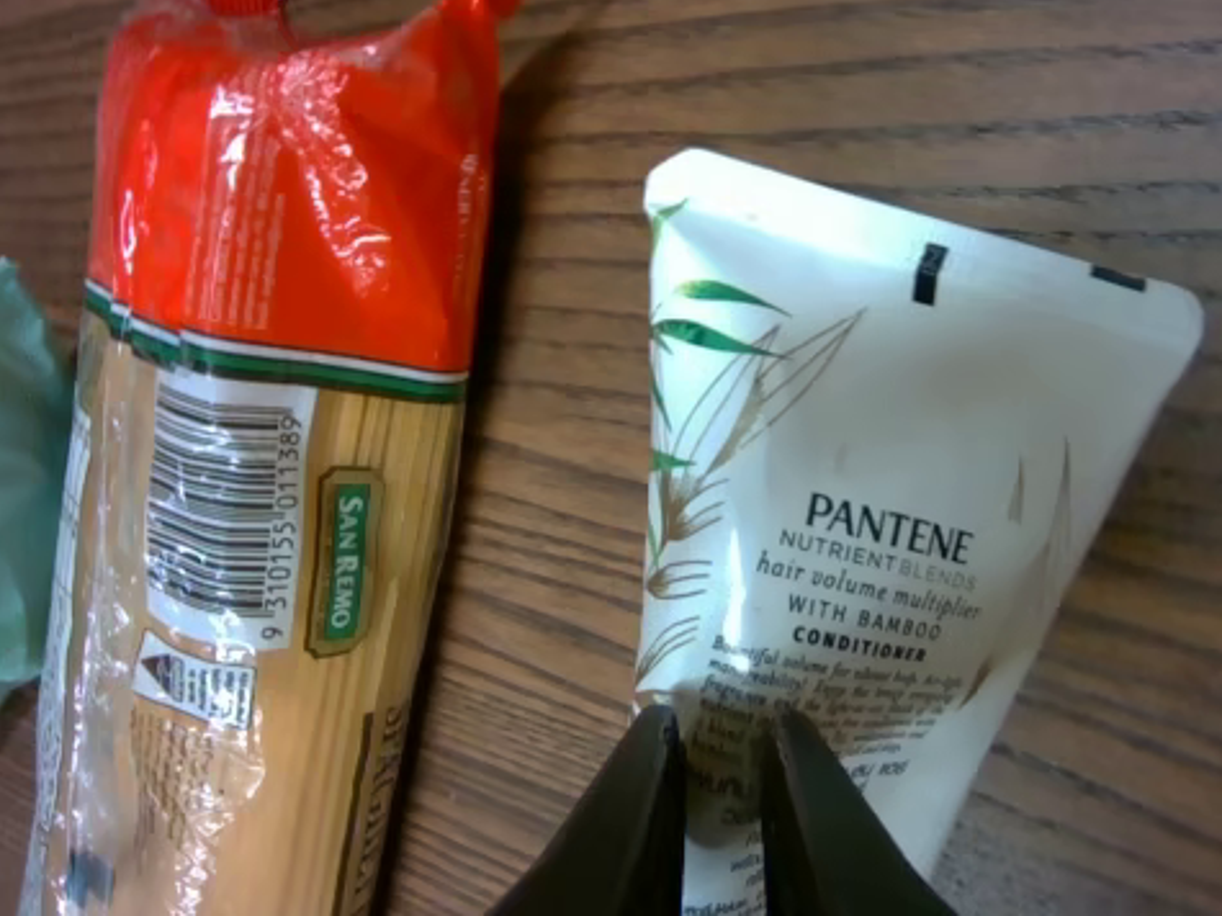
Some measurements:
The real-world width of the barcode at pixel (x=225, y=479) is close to 25 mm.
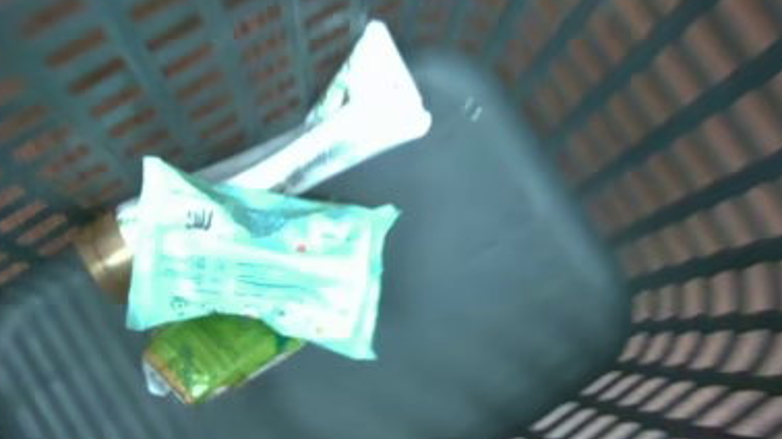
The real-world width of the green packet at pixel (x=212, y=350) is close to 39 mm.
